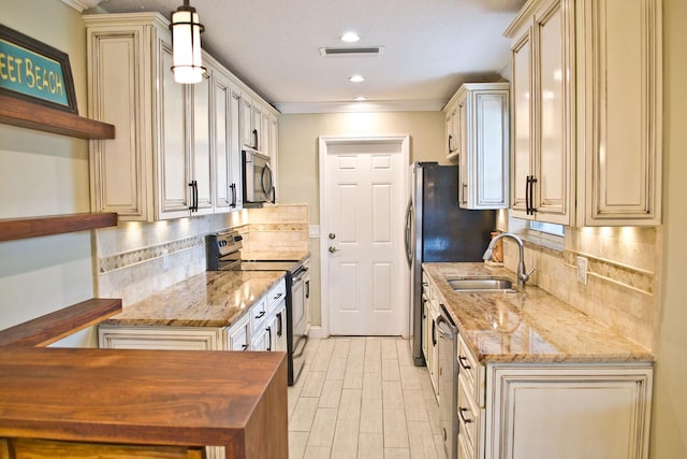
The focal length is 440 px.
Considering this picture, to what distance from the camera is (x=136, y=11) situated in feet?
7.61

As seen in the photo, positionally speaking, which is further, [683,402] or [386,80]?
[386,80]

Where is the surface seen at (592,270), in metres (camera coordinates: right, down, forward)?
(1.22, 0.20, 2.15)

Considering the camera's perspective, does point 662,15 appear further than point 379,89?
No

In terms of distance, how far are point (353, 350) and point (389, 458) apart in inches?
74.6

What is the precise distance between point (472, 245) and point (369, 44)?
6.32ft

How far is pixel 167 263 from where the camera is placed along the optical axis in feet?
9.49

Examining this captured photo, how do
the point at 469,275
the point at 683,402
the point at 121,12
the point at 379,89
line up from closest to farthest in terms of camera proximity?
the point at 683,402, the point at 121,12, the point at 469,275, the point at 379,89

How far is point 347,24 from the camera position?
2551 mm

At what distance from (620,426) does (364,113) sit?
3792mm

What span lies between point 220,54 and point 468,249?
8.31 feet

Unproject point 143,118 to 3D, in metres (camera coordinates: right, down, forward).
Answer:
(-0.99, -0.55, 2.18)

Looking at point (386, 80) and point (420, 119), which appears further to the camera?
point (420, 119)

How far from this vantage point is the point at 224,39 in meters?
2.78

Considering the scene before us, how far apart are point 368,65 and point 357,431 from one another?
2.62 meters

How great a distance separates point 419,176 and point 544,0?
1994mm

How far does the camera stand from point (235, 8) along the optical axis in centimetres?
232

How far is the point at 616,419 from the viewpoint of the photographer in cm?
165

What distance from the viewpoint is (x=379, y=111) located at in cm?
473

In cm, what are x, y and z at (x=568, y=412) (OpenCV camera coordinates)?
(85, 69, 167)

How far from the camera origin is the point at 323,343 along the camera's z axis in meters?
4.75

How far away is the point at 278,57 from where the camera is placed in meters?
3.16

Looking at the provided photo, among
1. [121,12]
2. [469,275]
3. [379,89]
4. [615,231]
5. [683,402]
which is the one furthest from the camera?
[379,89]
